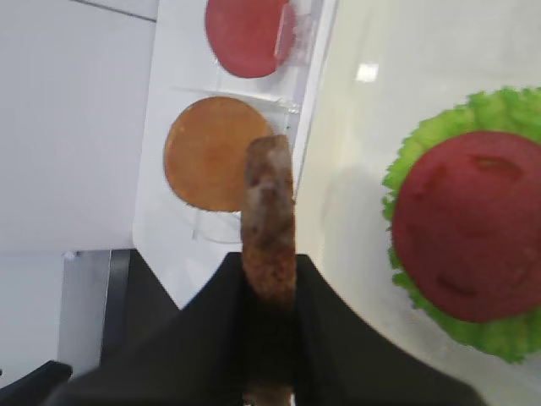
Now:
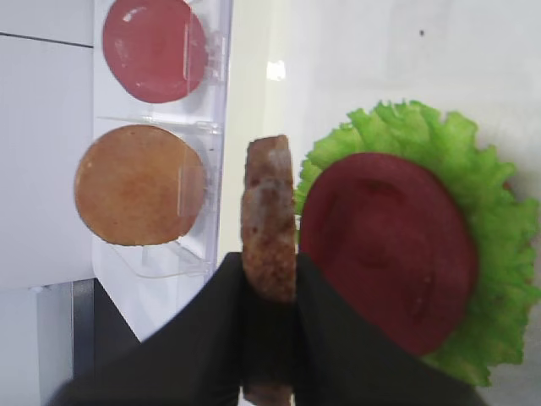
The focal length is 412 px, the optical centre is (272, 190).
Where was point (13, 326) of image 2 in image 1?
[38, 288]
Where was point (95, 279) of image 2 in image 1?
[134, 250]
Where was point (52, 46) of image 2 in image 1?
[119, 20]
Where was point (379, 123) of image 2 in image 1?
[500, 106]
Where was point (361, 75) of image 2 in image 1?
[470, 63]
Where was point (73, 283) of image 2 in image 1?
[111, 252]
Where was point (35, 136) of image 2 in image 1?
[94, 105]
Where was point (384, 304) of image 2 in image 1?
[487, 270]
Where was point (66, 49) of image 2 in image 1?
[131, 24]
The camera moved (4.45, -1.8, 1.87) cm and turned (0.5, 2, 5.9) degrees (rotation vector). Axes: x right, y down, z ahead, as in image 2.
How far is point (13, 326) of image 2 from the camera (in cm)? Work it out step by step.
In image 1: (38, 288)
Lens distortion: small
Without the rotation = (38, 288) rotated by (-0.5, -2, -5.9) degrees = (30, 319)
Shift in x = 30 − 13 = 17 px
Pixels from centre = 30 − 272 = -242 px
Depth = (focal length × move right − pixels from centre × move ahead) ÷ shift = (412 × 4.45 − (-242) × 1.87) ÷ 17 = (1833.4 − (-452.54)) ÷ 17 = 2285.94 ÷ 17 = 134.5 cm
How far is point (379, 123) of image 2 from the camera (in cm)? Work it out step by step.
In image 1: (500, 106)
Lens distortion: small
Without the rotation = (500, 106) rotated by (-0.5, -2, -5.9) degrees = (472, 89)
Shift in x = 472 − 379 = 93 px
Pixels from centre = 472 − 272 = 200 px
Depth = (focal length × move right − pixels from centre × move ahead) ÷ shift = (412 × 4.45 − 200 × 1.87) ÷ 93 = (1833.4 − 374) ÷ 93 = 1459.4 ÷ 93 = 15.7 cm
